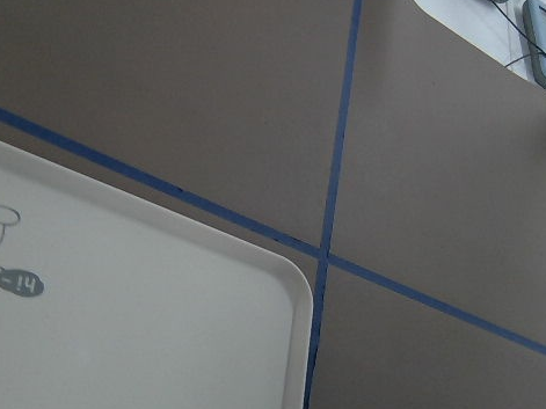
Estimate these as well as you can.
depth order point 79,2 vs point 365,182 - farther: point 365,182
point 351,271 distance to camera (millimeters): 469
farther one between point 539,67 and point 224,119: point 539,67
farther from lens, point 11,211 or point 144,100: point 144,100
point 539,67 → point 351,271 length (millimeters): 747
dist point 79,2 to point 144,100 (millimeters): 96
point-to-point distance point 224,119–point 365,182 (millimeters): 152
